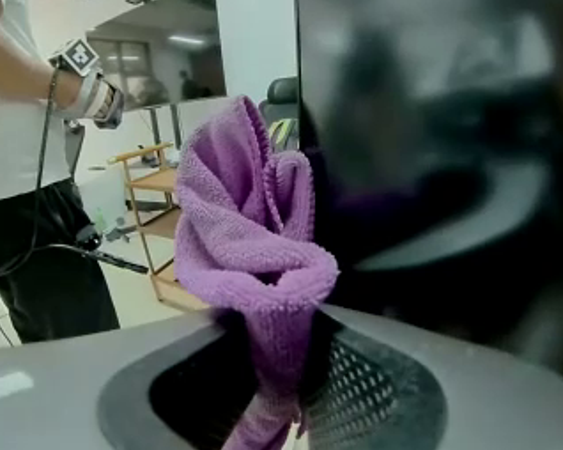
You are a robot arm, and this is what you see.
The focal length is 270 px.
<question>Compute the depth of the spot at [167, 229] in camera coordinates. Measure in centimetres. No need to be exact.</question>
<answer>118cm from the camera.</answer>
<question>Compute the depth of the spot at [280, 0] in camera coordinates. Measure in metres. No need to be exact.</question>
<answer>The depth is 1.29m.</answer>
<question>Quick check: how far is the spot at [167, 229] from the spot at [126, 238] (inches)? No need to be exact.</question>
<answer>Looks like 39in.</answer>
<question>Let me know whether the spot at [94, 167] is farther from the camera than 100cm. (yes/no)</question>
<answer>Yes</answer>
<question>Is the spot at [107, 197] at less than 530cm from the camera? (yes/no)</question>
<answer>Yes</answer>
